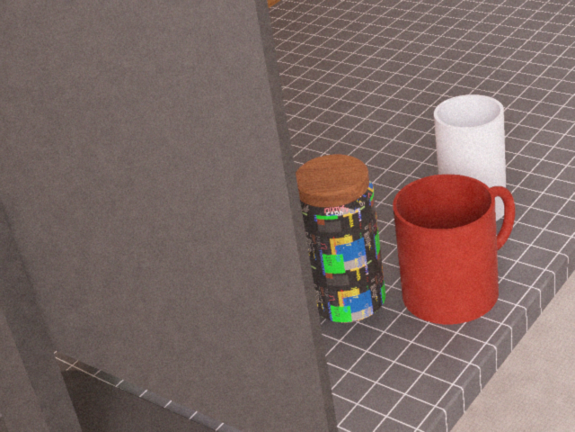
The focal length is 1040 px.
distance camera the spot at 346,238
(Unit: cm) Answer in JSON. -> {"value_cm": 87.1}
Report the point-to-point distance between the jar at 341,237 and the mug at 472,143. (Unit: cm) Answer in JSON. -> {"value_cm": 18.2}
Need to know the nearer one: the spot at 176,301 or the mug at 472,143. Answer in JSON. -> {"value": "spot at 176,301"}
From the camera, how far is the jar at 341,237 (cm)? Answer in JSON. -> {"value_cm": 86.9}
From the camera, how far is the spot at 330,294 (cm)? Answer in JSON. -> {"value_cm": 90.7}
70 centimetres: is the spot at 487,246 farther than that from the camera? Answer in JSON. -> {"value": true}
